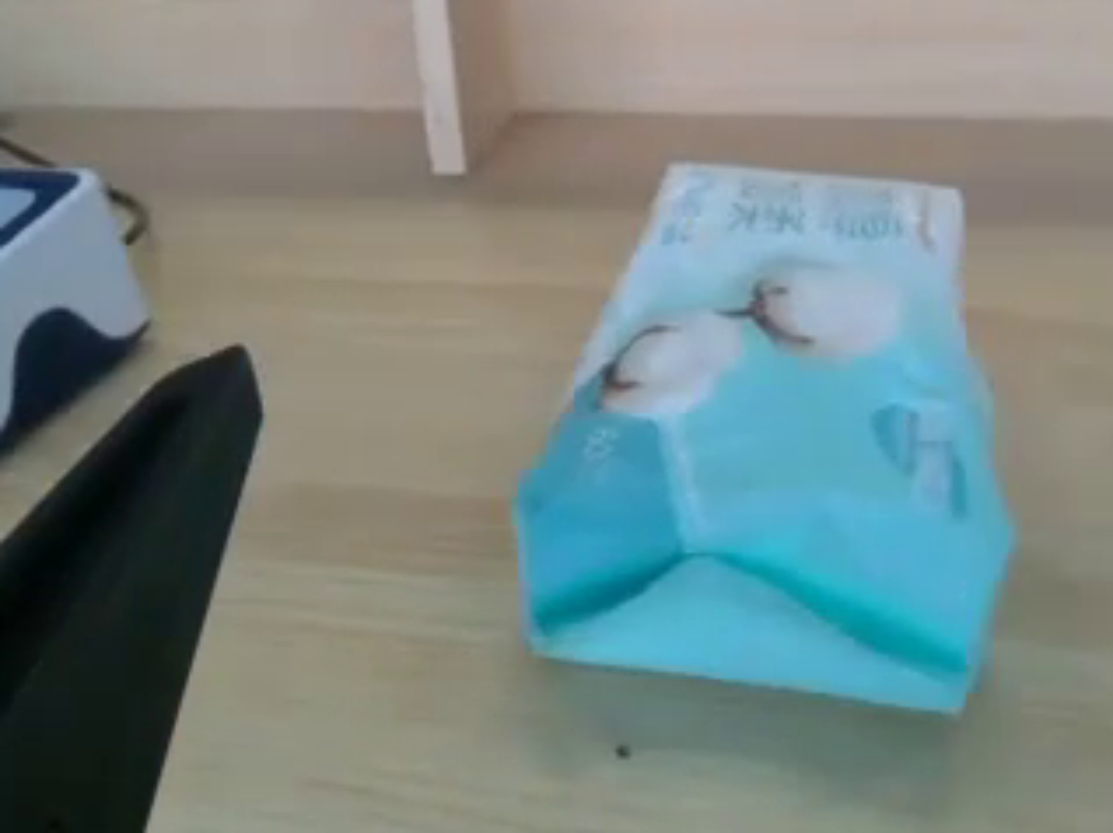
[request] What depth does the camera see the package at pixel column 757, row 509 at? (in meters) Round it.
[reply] 0.25 meters.
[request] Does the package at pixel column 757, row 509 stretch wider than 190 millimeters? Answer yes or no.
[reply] No.
